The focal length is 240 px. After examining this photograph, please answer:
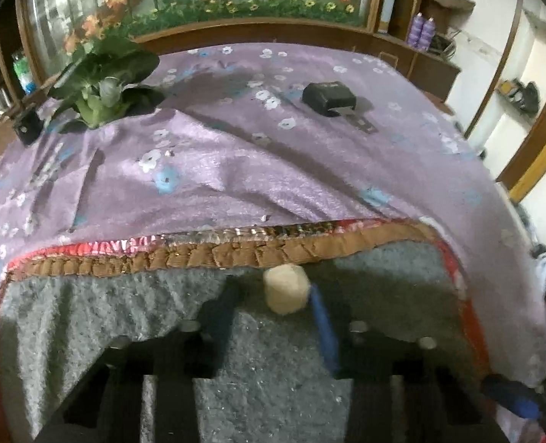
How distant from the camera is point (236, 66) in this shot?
1.035 feet

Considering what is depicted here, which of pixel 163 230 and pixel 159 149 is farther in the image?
pixel 159 149

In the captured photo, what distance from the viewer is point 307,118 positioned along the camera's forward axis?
0.227 metres

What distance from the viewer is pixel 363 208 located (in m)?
0.157

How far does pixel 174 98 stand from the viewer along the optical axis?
9.96 inches

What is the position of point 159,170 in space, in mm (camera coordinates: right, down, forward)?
(-90, -42, 169)

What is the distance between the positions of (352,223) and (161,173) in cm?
14.6

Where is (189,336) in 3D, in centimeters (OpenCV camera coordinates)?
(-3.0, 4.1, 7.2)

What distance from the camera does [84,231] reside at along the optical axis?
13.9 cm

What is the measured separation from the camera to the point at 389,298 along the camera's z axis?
0.121 meters

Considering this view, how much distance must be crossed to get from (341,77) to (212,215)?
1.017 feet

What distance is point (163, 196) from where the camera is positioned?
0.521ft

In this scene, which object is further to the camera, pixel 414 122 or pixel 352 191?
pixel 414 122

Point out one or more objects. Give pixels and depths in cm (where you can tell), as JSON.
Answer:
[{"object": "small black box", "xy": [328, 95], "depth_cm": 22.1}, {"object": "grey mat", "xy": [267, 379], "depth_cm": 9.9}, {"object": "leafy green plant", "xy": [104, 88], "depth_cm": 17.0}, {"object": "dark cup", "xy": [27, 127]}, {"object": "purple flowered cloth", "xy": [237, 169], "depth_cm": 16.3}]

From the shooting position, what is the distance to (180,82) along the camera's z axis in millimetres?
284

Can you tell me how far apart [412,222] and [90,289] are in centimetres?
22.2

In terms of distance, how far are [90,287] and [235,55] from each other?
42.6 cm
